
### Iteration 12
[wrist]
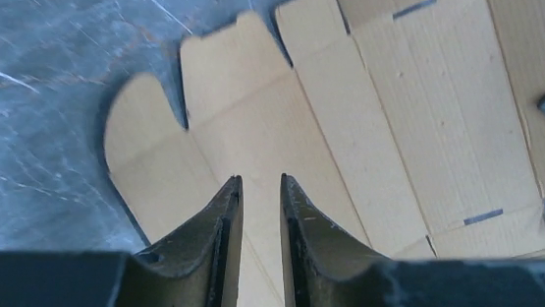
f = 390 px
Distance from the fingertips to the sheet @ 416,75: 18.1 centimeters.

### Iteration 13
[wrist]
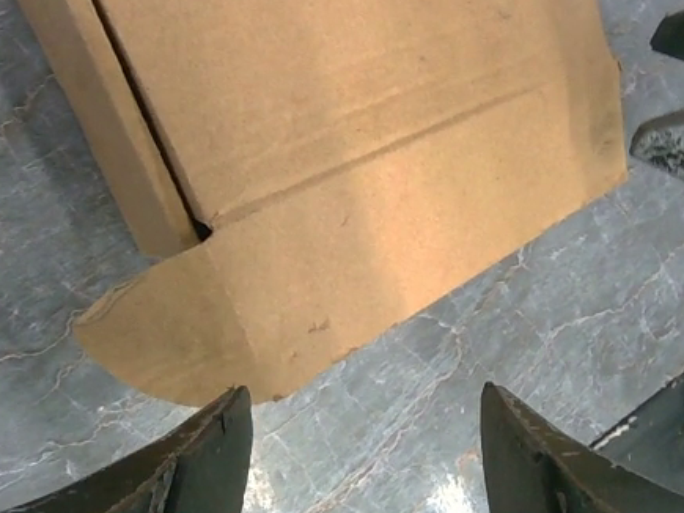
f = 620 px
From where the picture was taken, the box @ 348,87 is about 17.1 centimeters away.

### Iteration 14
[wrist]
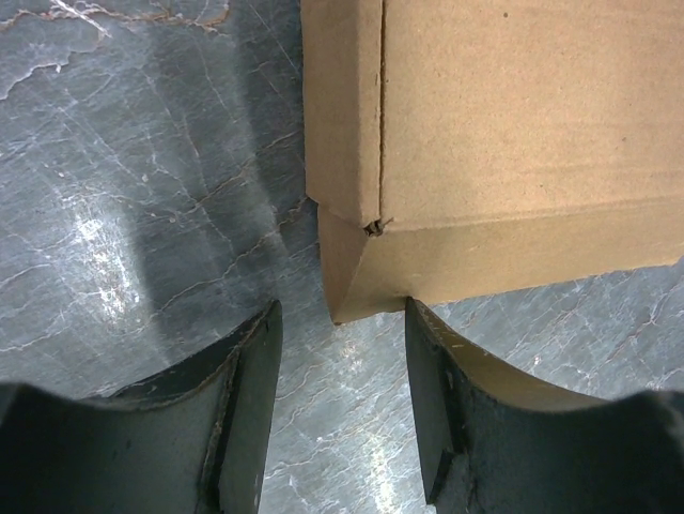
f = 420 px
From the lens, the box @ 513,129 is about 11.0 centimeters away.
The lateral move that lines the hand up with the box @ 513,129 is 4.6 centimeters to the right.
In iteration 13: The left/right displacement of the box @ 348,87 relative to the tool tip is 0.4 centimeters to the left.
